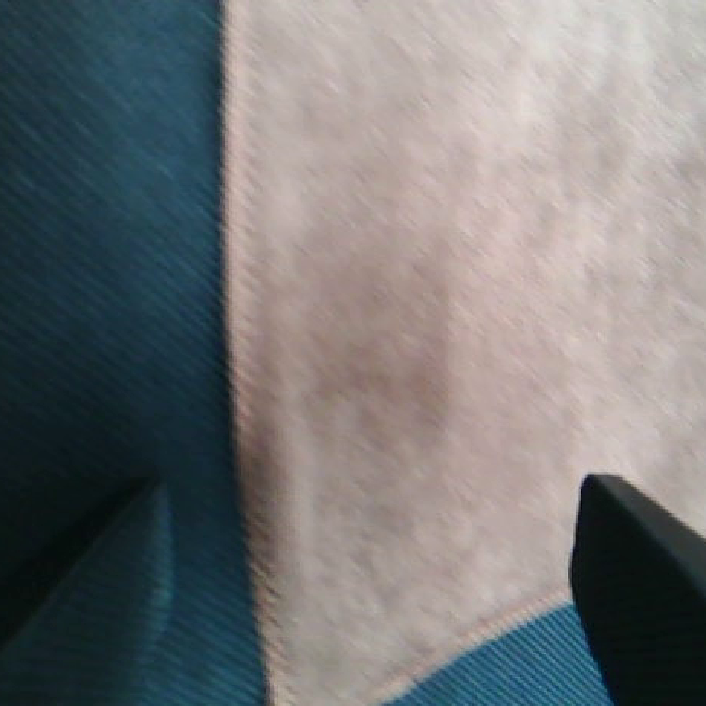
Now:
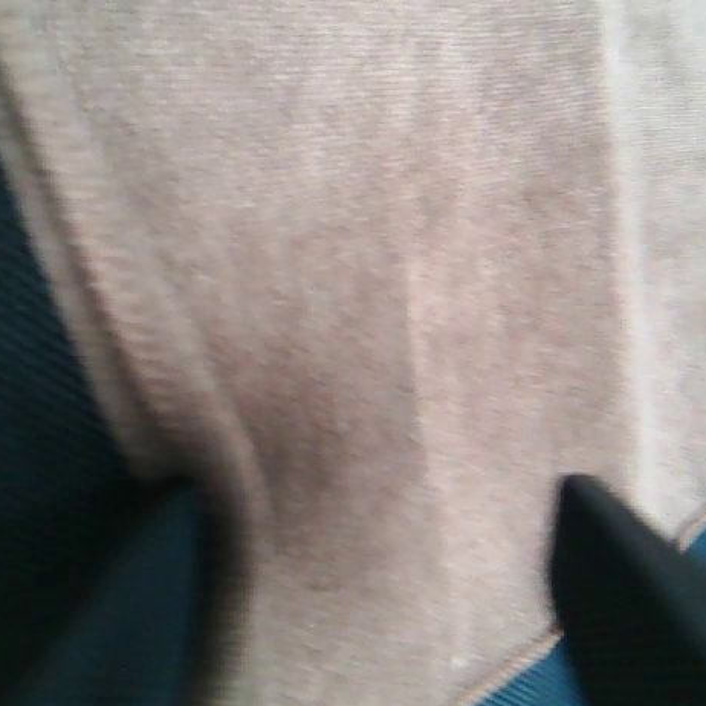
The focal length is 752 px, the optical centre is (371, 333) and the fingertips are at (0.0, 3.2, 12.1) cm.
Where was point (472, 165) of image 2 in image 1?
[641, 133]
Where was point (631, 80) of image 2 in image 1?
out of view
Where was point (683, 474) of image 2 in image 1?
out of view
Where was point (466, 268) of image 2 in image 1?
[626, 219]
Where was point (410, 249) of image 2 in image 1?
[584, 193]
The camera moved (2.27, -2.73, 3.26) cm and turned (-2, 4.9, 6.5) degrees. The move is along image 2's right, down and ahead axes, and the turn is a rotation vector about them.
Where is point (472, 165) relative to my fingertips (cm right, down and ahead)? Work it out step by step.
Same point in image 1: (641, 133)
Lens distortion: small
Corrected for the turn = (641, 133) rotated by (2, -4.9, -6.5) degrees = (548, 85)
Parallax in y = 85 - 165 = -80 px
Pixels from centre = 85 - 333 = -248 px
Depth = (focal length · move down - pixels from centre · move ahead) / parallax = (752 · (-2.73) - (-248) · 3.26) / (-80) = (-2052.96 - (-808.48)) / (-80) = -1244.48 / (-80) = 15.6 cm
Right of the camera = (x - centre x) · depth / focal length = (472 - 371) · 15.6 / 752 = 2.1 cm
Down from the camera = (y - centre y) · depth / focal length = (165 - 333) · 15.6 / 752 = -3.5 cm
Offset = (right, down, depth) - fingertips = (2.1, -3.5, 15.6) - (0.0, 3.2, 12.1) = (2.1, -6.7, 3.5) cm
Between the fingers? no
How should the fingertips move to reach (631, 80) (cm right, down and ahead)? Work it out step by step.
Same point in image 1: out of view, so can't triangulate
Estimated depth ≈ 19.4 cm
Right of the camera = (x - centre x) · depth / focal length = (631 - 371) · 19.4 / 752 = 6.7 cm
Down from the camera = (y - centre y) · depth / focal length = (80 - 333) · 19.4 / 752 = -6.5 cm
Offset = (right, down, depth) - fingertips = (6.7, -6.5, 19.4) - (0.0, 3.2, 12.1) = (6.7, -9.7, 7.3) cm
Between the fingers? no
